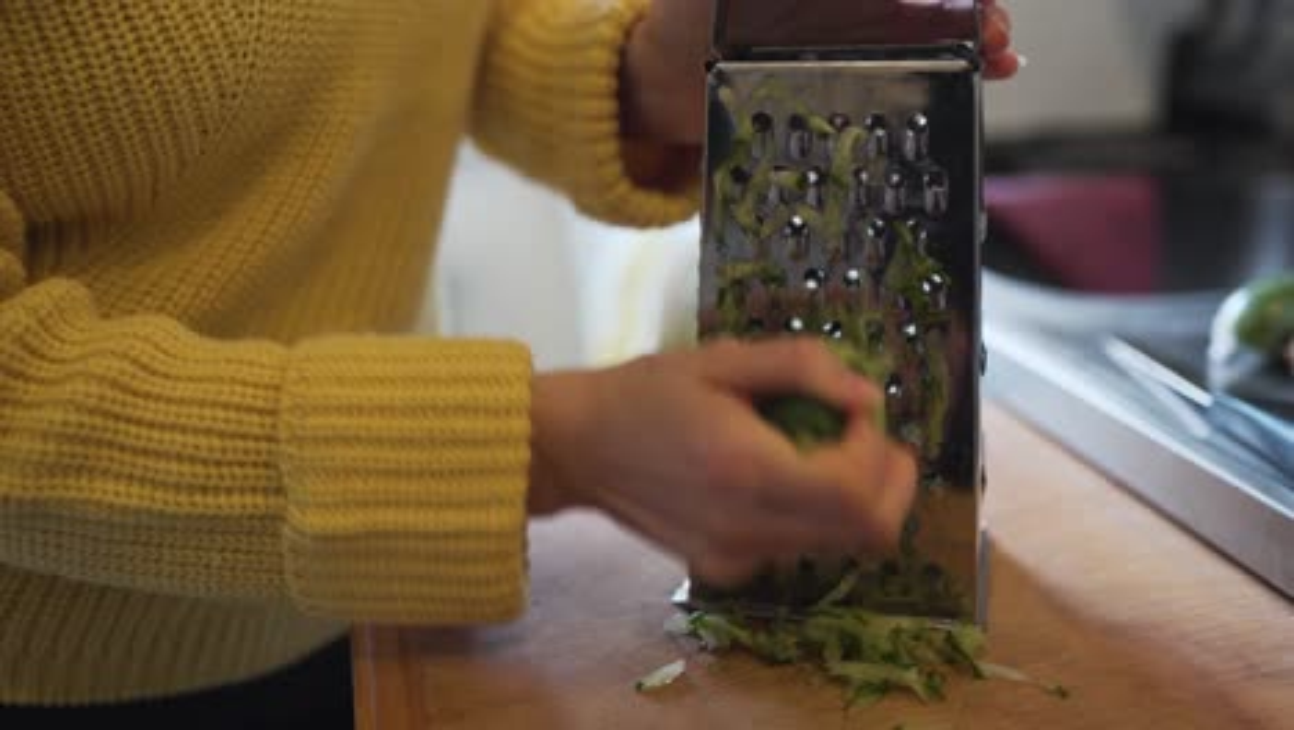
The distance between the lens and the ribbed sweater cuff seen at [407, 479] is 69.6 centimeters.
Between the spot at [814, 476] and the spot at [164, 615], the one that comes first in depth is the spot at [814, 476].
The ribbed sweater cuff seen at [407, 479] lies at a distance from the spot at [164, 615] of about 19.0 centimeters.
The spot at [1137, 568] is at a depth of 85.8 centimeters.
Measured in 3D, the distance from the spot at [1137, 568] to the spot at [753, 189] is 23.3 centimeters.
